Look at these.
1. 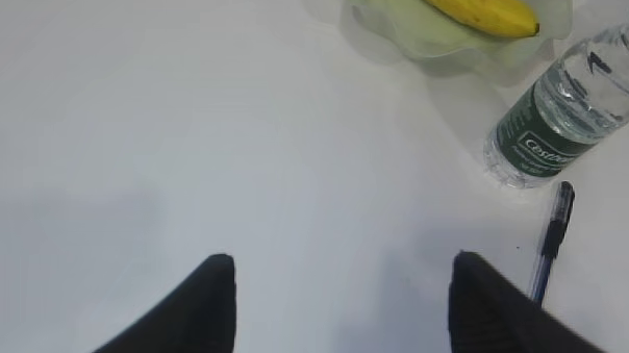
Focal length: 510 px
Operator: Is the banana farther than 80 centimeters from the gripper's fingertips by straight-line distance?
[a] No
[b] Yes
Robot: [a]
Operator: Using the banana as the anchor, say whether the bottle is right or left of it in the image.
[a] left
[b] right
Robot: [b]
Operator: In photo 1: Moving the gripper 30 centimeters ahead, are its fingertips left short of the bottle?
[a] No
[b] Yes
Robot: [a]
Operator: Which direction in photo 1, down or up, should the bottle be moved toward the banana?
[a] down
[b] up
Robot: [b]
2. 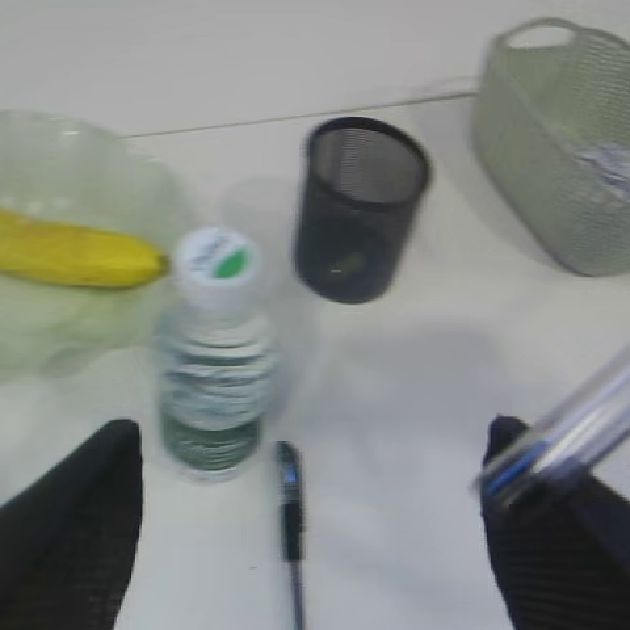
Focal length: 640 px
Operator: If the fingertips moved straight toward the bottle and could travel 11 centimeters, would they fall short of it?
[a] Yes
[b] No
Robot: [a]
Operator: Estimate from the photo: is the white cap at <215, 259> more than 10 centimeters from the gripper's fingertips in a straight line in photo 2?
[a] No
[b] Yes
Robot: [b]
